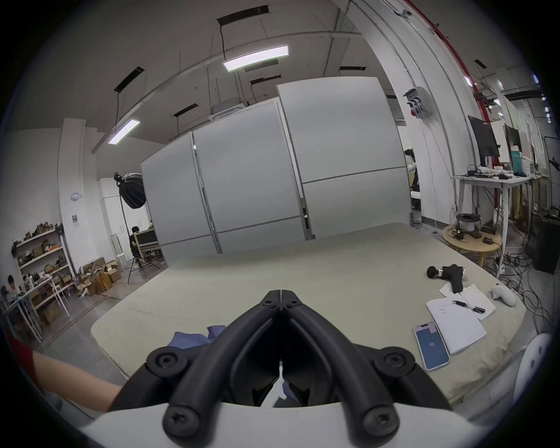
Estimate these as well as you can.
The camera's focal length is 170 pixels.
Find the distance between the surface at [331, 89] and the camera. I'd say 4.2 ft.
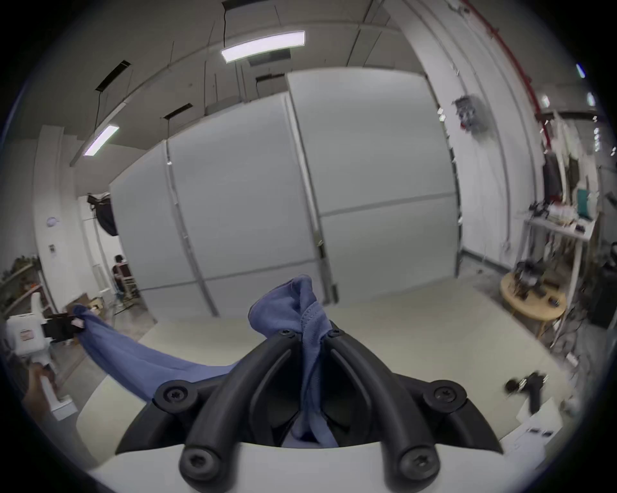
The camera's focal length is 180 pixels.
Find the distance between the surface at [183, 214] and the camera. I'd say 3.8 ft.
